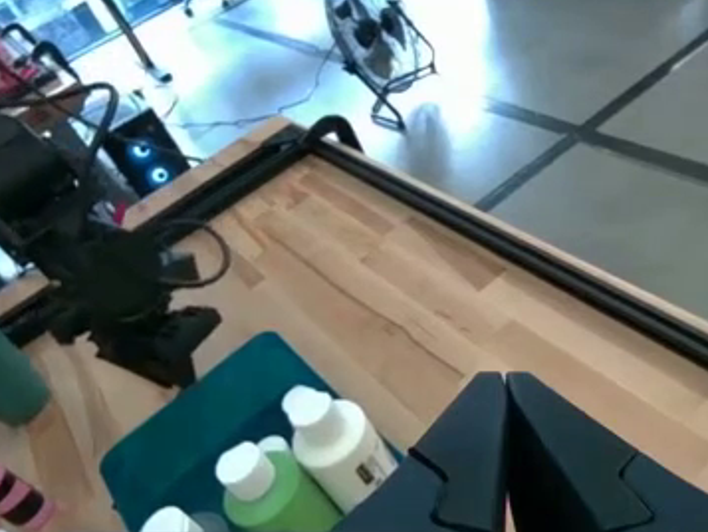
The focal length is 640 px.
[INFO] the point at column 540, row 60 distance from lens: 275.7 centimeters
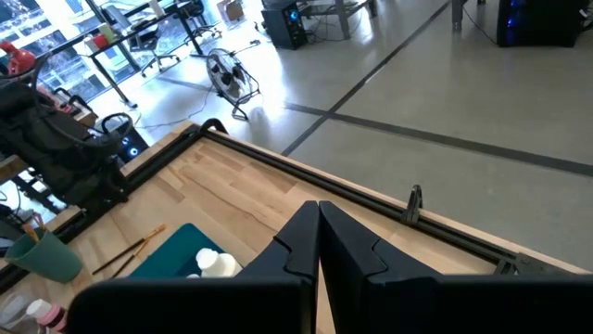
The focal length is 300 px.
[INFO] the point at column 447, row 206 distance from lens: 146.8 centimeters
